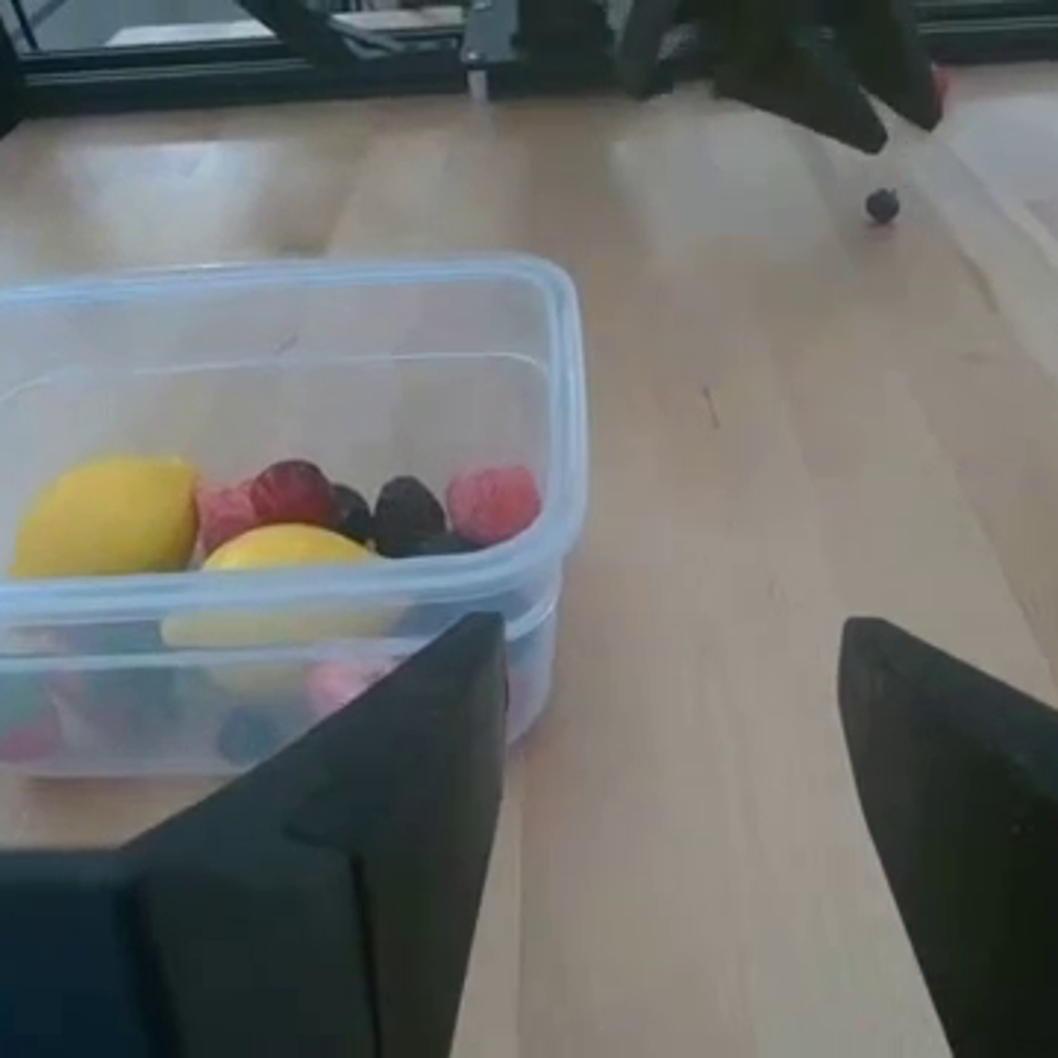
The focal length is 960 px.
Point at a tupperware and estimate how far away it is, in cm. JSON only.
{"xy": [386, 368], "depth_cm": 26.6}
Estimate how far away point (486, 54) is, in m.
0.567
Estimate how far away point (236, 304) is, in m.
0.254
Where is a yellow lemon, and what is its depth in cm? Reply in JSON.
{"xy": [113, 518], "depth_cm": 25.8}
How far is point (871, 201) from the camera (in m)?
0.434
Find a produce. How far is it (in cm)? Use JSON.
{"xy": [412, 518], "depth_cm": 26.9}
